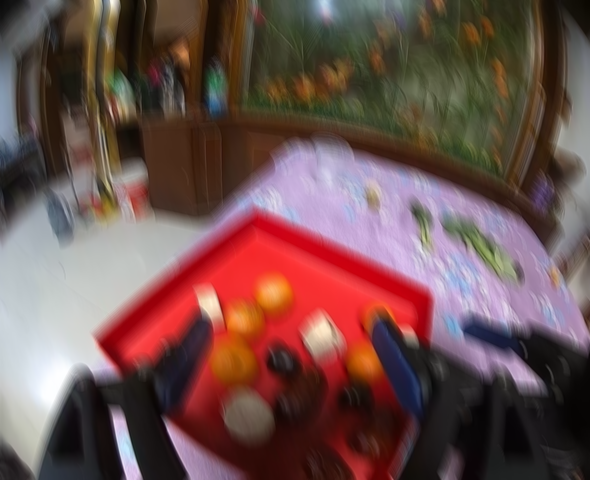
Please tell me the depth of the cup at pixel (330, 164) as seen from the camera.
Roughly 45.0 centimetres.
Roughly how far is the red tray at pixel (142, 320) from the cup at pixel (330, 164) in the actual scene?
Roughly 40.4 centimetres.
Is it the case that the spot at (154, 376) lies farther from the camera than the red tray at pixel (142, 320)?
No.
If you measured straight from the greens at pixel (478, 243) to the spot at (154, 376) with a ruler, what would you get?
Roughly 51.8 centimetres.
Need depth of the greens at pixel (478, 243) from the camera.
Roughly 37.8 centimetres.
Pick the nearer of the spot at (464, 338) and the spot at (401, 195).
The spot at (464, 338).
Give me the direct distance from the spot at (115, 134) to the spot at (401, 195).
Roughly 195.9 centimetres.
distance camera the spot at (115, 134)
Roughly 135.7 centimetres.
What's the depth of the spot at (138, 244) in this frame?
Roughly 135.0 centimetres.
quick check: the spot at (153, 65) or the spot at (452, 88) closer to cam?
The spot at (452, 88).
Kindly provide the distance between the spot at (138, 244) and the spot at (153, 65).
Roughly 139.0 centimetres.
